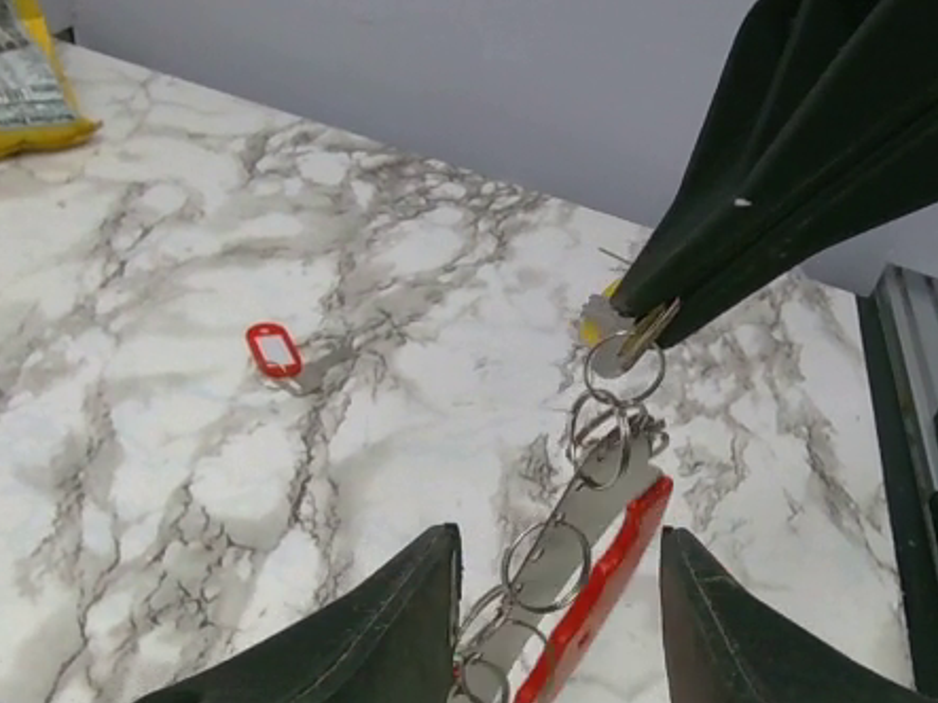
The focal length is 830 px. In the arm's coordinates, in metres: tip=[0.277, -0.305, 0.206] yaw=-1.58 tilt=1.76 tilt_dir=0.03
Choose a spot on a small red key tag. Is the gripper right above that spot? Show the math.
Small red key tag: pixel (276, 352)
Where the gripper would land: below the picture
Error right in the picture: about -0.133 m
Error up in the picture: about 0.281 m
Picture right, in the arm's axes = (cos(yaw), sin(yaw)) = (cos(-1.58), sin(-1.58)) = (-0.009, -1.000)
Picture up, in the arm's axes = (-sin(yaw), cos(yaw)) = (1.000, -0.009)
Move = error right * picture right + error up * picture up = -0.133 * (-0.009, -1.000) + 0.281 * (1.000, -0.009) = (0.282, 0.130) m
Target = tip + move = (0.277, -0.305) + (0.282, 0.130) = (0.559, -0.175) m
Length of the move = sqrt(0.282^2 + 0.130^2) = 0.311 m
Lined up (within 0.02 m)? 0.311 >= 0.02, so no
